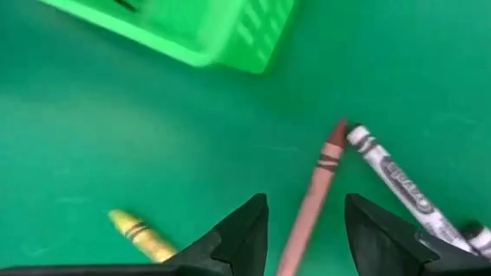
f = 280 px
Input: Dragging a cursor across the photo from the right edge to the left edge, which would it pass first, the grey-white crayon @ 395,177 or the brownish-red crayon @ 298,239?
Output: the grey-white crayon
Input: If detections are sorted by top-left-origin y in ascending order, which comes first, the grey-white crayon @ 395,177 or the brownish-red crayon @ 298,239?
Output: the grey-white crayon
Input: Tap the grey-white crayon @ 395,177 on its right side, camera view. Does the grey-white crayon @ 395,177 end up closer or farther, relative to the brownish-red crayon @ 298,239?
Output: closer
